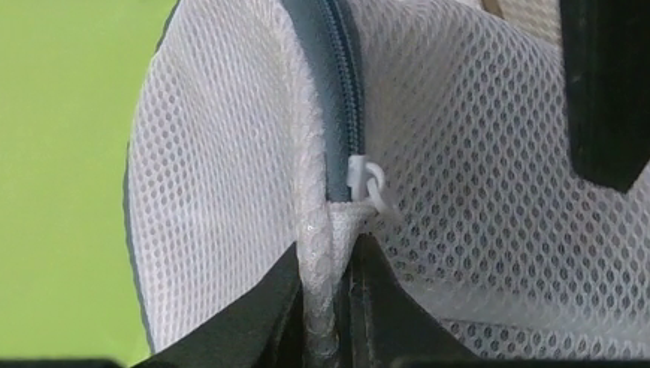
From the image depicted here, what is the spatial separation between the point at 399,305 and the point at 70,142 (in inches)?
12.02

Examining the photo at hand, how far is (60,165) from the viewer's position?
36.1 centimetres

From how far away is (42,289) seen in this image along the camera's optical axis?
1.151 ft

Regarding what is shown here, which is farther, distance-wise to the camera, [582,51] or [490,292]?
[490,292]

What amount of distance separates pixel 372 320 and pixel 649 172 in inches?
4.79

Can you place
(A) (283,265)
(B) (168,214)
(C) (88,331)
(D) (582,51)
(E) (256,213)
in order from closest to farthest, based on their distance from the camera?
(D) (582,51)
(A) (283,265)
(E) (256,213)
(B) (168,214)
(C) (88,331)

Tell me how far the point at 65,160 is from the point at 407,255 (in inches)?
10.35

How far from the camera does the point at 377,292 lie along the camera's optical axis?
0.105 m

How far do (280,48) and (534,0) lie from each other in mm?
141

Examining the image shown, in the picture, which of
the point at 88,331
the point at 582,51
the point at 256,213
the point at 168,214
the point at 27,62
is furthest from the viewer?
the point at 27,62

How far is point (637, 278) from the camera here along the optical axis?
0.565 ft

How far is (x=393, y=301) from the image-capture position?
0.101 m

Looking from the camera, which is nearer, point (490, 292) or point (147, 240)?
point (490, 292)

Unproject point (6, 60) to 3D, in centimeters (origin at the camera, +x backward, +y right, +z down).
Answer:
(-38.0, -18.3, -7.1)

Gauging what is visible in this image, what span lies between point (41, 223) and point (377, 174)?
0.959 ft

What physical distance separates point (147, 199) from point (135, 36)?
17.6cm

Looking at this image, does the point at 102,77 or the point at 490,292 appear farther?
the point at 102,77

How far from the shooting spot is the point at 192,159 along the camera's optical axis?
207 mm

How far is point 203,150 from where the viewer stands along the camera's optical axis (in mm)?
202

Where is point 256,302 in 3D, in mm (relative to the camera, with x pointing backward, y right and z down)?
(-101, -10, 18)

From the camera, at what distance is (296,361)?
7.9 cm

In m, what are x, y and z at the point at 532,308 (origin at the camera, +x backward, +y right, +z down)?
(-0.164, 0.053, 0.032)

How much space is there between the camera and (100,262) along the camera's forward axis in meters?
0.345
